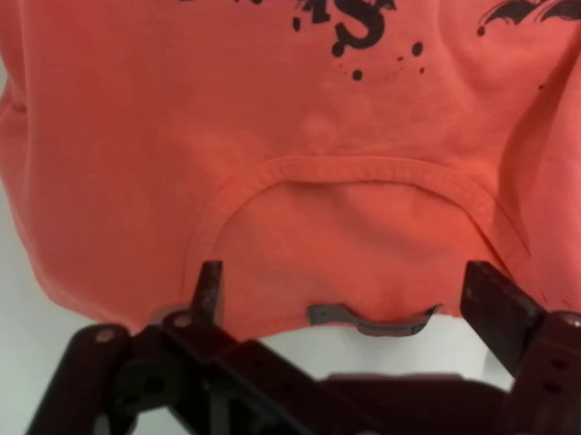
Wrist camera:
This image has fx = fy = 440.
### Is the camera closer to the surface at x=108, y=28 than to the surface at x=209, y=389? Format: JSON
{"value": false}

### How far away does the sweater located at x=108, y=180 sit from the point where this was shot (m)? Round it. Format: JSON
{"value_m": 0.19}

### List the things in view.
A red-orange shirt with a dark print, a dark tag or strip, a white surface and a black gripper are in view.

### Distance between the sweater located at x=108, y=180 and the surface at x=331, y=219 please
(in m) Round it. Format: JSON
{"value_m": 0.10}

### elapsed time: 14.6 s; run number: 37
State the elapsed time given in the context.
The elapsed time is 14.6 s.

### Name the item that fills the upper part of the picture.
A red-orange shirt

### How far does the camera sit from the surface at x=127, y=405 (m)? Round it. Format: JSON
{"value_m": 0.11}

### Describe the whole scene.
A red-orange shirt with dark printed designs lies upside down on a white surface, its curved neckline toward the bottom of the picture. A dark tag or strip sits at the edge of the fabric. The black fingers of a gripper reach in from the bottom of the view.

